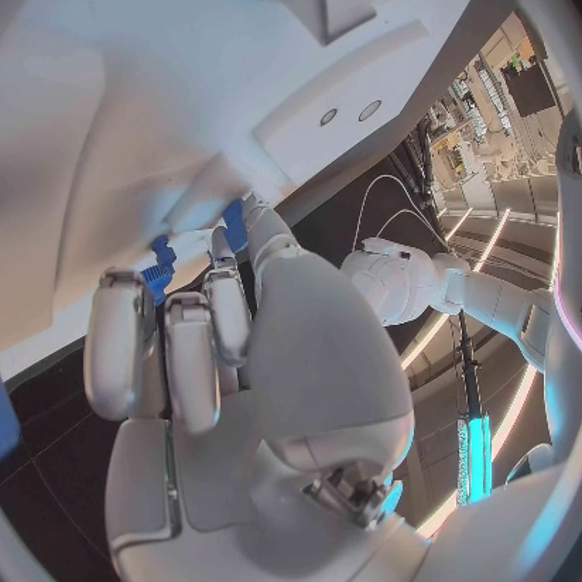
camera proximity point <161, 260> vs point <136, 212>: Point <136, 212>.
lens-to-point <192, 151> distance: 2.6 inches.
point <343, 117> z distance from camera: 4.2 inches.
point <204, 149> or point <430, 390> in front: Point <204, 149>.
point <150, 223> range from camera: 3.4 inches.
